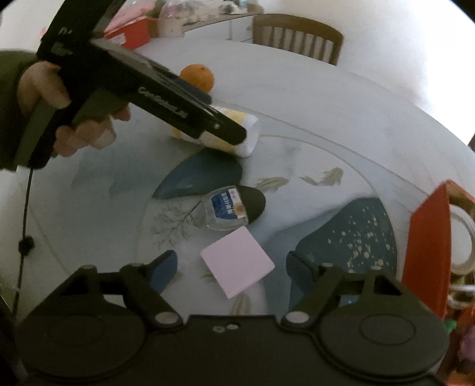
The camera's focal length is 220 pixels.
If the image is revealed gradually from the bottom up, which of the pink square block at pixel 237,261 or the dark pebble appears last?
=> The dark pebble
If the photo were flipped upside down, which of the pink square block at pixel 237,261 or the dark pebble would end up nearer the bottom edge?
=> The dark pebble
